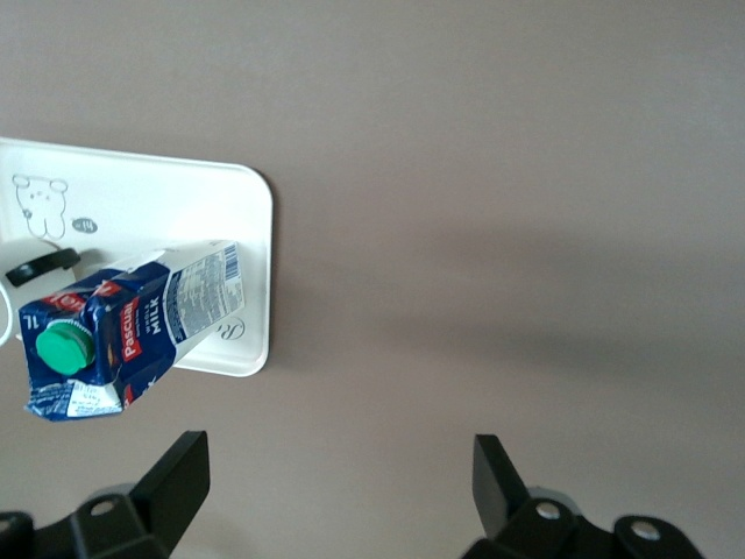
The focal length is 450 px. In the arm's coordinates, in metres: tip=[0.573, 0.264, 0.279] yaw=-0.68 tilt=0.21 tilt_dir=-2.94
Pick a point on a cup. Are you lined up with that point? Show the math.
Cup: pixel (35, 268)
Going straight down, the gripper lands at: (399, 264)
Offset right in the image ~ -0.323 m
Offset up in the image ~ 0.006 m
Image right, in the arm's axes = (cos(yaw), sin(yaw)) = (cos(-0.68), sin(-0.68)) = (0.778, -0.629)
Image up, in the arm's axes = (-sin(yaw), cos(yaw)) = (0.629, 0.778)
Move = offset right * image right + offset up * image up = -0.323 * (0.778, -0.629) + 0.006 * (0.629, 0.778) = (-0.248, 0.208) m
New position = tip + move = (0.573, 0.264) + (-0.248, 0.208) = (0.325, 0.472) m
Distance to move = sqrt((-0.248)**2 + 0.208**2) = 0.324 m
Lined up (within 0.02 m)? 0.324 >= 0.02, so no
